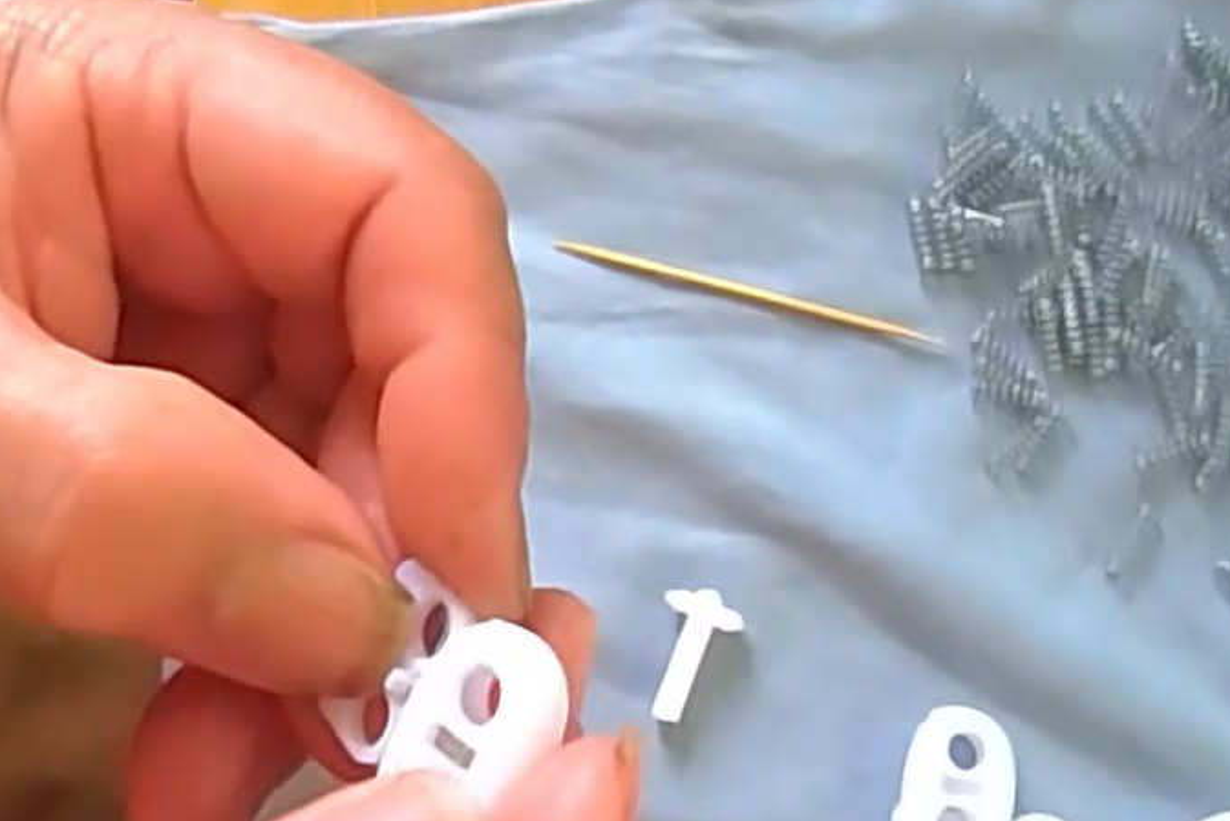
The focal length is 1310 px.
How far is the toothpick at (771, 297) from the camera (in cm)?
20.4
